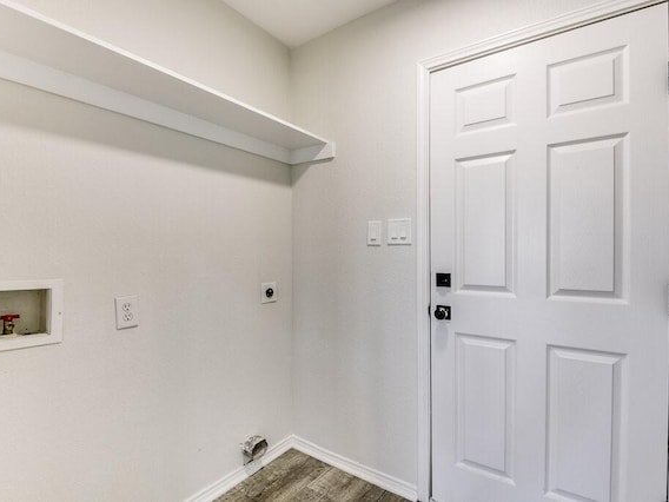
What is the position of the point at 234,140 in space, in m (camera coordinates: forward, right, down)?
(1.80, -0.51, -0.56)

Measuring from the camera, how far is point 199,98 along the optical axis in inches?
57.1

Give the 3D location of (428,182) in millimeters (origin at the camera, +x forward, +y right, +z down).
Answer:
(1680, 439, -324)

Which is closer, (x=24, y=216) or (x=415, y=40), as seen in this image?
(x=24, y=216)

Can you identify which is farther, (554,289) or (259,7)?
(259,7)

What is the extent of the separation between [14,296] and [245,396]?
1115 mm

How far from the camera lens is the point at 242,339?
1.86m

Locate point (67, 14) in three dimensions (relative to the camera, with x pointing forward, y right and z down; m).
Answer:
(1.23, -0.94, -0.83)

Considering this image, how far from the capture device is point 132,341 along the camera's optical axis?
1419 millimetres

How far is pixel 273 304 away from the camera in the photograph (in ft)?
6.74

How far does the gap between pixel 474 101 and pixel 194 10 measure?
4.44ft

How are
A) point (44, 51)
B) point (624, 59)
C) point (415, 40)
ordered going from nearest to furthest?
point (44, 51)
point (624, 59)
point (415, 40)

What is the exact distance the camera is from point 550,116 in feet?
4.63

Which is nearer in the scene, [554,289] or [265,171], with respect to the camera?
[554,289]

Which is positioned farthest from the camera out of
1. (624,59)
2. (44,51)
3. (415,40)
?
(415,40)

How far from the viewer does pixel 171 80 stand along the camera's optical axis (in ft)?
4.24

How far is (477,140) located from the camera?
1.56 m

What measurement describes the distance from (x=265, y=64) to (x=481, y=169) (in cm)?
135

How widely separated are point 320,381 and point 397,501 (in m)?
0.68

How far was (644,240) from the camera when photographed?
125cm

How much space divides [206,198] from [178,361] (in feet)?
2.48

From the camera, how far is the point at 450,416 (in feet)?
5.36

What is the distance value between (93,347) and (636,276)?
1975mm
